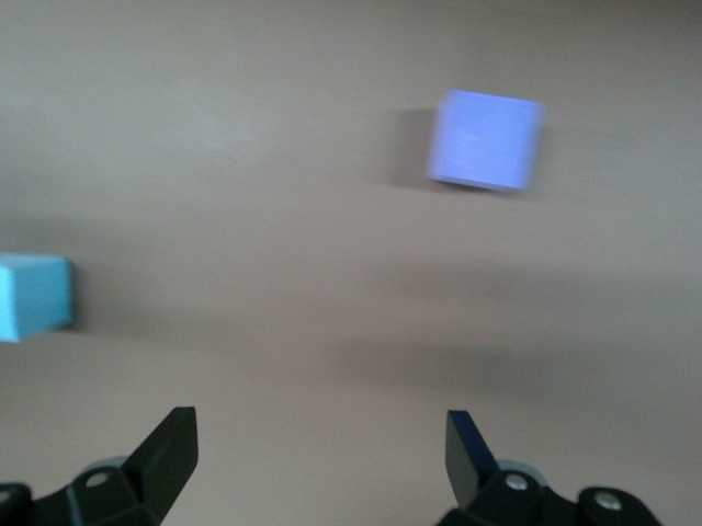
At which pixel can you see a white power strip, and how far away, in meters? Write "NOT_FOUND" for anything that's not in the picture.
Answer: NOT_FOUND
